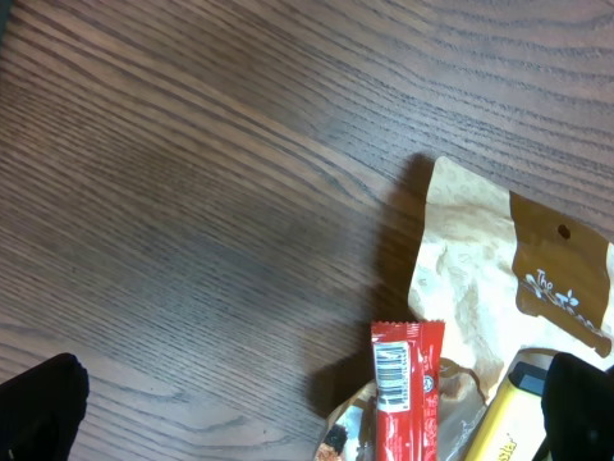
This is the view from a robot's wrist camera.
sensor-to-spot at <174, 241> distance (inches) ... 8.7
the spot at <31, 220> to the spot at <174, 241> dist (inches) ... 3.0
the spot at <421, 228> camera depth (inches) ... 8.7
point-to-point distance the spot at <417, 135>–the spot at <421, 228> (inches) ... 1.9
the spot at <417, 135> camera range (inches) ... 8.3
the spot at <18, 304> to the spot at <228, 324> dist (inches) ... 4.6
